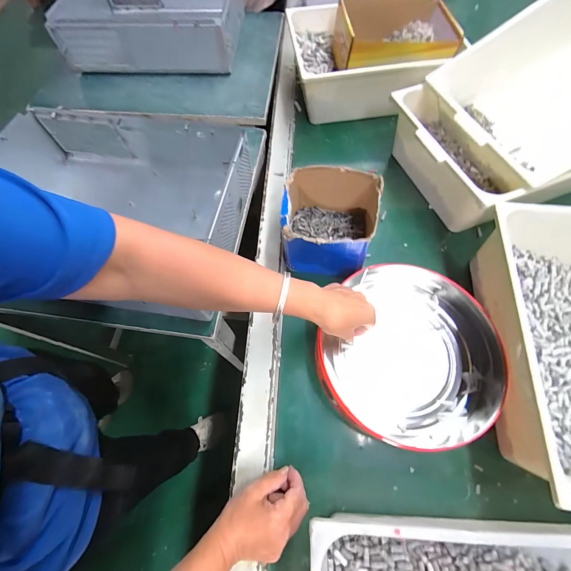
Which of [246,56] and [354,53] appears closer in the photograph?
[354,53]

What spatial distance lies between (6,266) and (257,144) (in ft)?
1.787

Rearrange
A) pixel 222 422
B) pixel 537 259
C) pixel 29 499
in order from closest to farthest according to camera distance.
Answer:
pixel 29 499 < pixel 537 259 < pixel 222 422

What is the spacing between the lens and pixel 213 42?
2.178 feet

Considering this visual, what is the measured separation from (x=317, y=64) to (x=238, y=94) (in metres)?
0.202

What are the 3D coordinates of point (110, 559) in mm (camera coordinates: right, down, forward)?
(-528, 826, 841)

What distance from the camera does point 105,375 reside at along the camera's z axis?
945 millimetres

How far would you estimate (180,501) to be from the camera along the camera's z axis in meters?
0.949

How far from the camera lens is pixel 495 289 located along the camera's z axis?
16.61 inches

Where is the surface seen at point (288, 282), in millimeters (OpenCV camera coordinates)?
(3, -3, 310)

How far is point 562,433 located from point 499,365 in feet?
0.319

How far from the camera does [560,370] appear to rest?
0.379m

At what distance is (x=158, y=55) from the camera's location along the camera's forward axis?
709mm

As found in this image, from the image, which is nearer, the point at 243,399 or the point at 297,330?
the point at 243,399

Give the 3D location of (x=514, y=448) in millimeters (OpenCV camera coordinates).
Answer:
(283, 202, 344)

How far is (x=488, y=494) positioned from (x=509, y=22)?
28.73 inches

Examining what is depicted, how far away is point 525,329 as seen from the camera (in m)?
0.393

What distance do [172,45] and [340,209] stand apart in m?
0.621

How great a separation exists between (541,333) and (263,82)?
2.599 feet

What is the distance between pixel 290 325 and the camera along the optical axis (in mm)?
458

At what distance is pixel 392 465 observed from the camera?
0.374 meters

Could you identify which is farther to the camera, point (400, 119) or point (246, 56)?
point (246, 56)

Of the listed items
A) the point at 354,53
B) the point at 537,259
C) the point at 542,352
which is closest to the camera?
the point at 542,352
